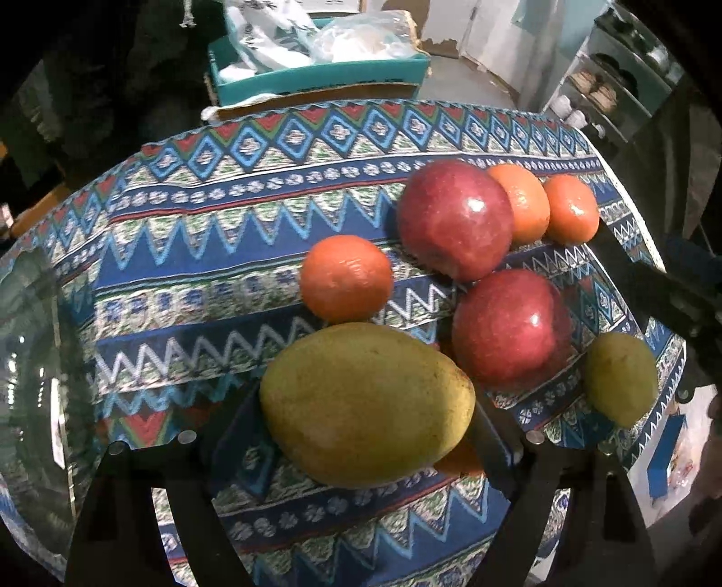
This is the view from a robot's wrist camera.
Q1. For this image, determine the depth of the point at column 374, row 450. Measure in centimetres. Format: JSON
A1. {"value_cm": 8}

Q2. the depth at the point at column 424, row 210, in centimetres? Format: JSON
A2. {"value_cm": 14}

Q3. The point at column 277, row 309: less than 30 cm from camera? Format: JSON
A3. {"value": true}

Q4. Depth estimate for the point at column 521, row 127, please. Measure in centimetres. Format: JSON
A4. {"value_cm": 23}

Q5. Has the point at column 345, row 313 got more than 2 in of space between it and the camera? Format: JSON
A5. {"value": true}

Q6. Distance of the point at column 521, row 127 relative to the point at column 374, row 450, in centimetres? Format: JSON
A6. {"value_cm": 35}

